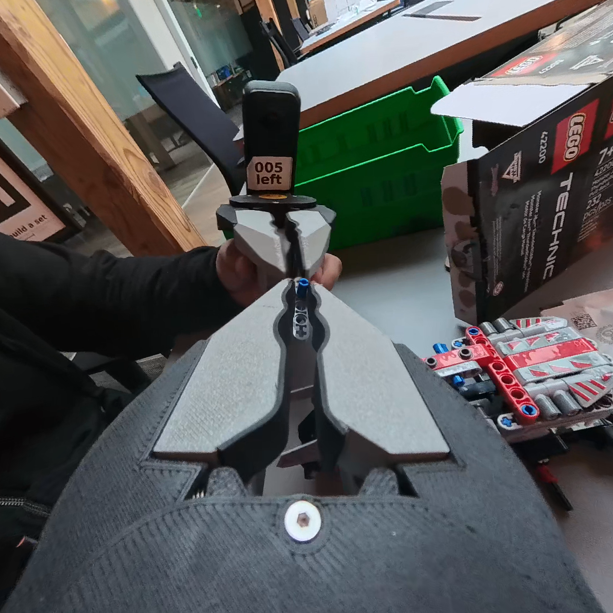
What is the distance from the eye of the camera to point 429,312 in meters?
0.281

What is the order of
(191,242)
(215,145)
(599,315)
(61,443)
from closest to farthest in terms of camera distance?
(599,315) → (61,443) → (191,242) → (215,145)

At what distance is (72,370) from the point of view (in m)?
0.358

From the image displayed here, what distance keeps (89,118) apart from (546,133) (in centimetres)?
102.5

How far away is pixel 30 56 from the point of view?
688mm

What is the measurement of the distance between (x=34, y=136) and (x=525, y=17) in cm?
113.8

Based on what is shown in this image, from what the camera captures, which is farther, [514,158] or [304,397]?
[304,397]

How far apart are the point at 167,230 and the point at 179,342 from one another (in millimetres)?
731

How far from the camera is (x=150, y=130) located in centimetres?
398.6

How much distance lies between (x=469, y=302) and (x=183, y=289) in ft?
0.942

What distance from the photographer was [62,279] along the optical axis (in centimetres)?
35.1

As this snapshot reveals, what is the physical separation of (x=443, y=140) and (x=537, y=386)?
356 mm

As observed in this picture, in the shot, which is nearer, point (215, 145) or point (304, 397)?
point (304, 397)

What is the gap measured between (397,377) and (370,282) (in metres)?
0.266

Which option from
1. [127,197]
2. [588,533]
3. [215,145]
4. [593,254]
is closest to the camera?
[588,533]

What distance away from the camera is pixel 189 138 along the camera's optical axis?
15.424ft

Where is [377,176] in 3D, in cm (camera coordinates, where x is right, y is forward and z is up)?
(7.4, 31.9, 13.4)

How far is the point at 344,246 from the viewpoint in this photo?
15.78 inches

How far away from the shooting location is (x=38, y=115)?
0.758 m

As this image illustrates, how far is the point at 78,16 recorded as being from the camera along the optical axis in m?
3.104

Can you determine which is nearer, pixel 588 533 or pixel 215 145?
pixel 588 533

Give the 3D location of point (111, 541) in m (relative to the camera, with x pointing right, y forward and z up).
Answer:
(-0.031, 0.046, -0.037)

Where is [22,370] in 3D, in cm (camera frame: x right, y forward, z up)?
(-29.7, 31.0, -6.7)
